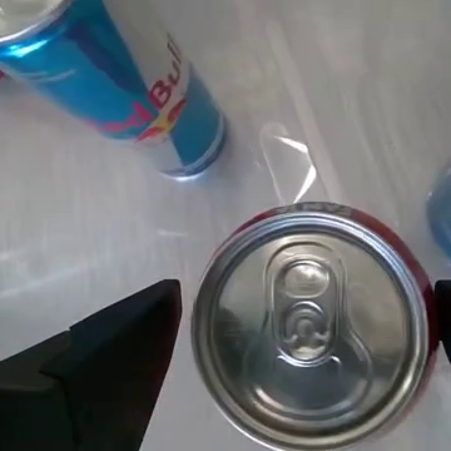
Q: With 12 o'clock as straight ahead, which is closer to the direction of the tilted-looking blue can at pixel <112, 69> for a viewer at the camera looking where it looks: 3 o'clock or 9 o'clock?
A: 9 o'clock
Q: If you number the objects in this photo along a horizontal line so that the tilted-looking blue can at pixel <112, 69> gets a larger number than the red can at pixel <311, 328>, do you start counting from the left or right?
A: right
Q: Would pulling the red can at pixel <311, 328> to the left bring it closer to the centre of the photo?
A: yes
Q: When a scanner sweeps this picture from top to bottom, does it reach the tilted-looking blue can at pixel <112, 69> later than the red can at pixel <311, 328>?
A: no
